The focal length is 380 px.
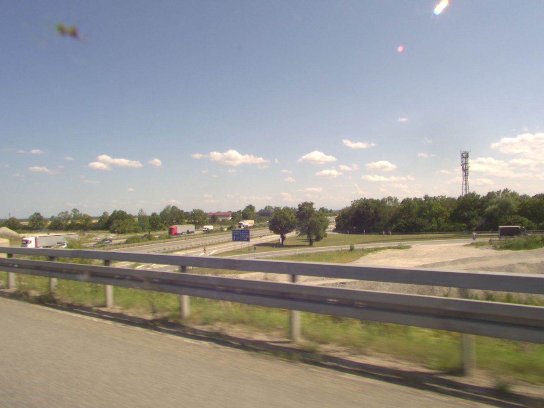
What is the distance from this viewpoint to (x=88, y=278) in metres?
6.76

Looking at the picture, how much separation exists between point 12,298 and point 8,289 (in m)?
1.37

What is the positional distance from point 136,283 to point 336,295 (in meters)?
30.7

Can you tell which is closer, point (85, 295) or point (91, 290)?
point (85, 295)

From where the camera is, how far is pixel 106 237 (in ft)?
42.7

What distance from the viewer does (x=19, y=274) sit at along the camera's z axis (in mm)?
9561

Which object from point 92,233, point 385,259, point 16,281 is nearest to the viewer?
point 16,281

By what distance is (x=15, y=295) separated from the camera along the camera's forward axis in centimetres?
787

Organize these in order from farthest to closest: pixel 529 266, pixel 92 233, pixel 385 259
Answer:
pixel 385 259 → pixel 529 266 → pixel 92 233

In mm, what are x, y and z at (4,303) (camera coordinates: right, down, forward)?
(-5022, 1801, 7081)

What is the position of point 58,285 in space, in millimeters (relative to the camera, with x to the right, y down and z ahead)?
(-5068, 1867, 8959)

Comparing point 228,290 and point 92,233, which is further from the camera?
point 228,290

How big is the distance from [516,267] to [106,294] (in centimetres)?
3257

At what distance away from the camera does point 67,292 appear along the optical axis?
7960 millimetres

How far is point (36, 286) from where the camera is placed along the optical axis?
9.02 metres

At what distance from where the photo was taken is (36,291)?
8.49 metres

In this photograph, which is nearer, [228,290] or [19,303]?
[19,303]

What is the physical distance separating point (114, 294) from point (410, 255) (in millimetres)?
78844

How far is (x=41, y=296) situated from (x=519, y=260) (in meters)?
38.7

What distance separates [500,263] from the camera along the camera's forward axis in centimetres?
3421

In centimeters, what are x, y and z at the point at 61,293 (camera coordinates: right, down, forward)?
(-452, 185, 811)

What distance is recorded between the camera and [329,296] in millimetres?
35079

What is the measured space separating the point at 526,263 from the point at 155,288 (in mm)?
33123
